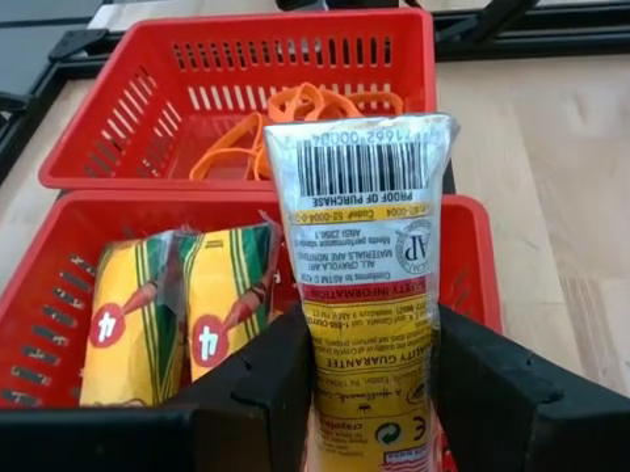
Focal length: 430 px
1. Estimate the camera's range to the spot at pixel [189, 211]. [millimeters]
about 155 millimetres
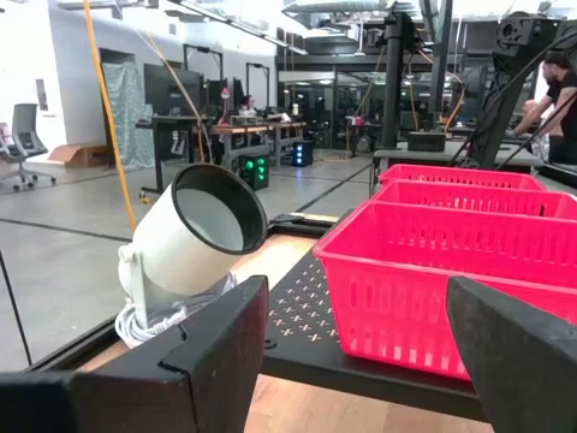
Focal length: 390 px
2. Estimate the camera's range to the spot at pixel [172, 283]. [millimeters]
about 412 millimetres
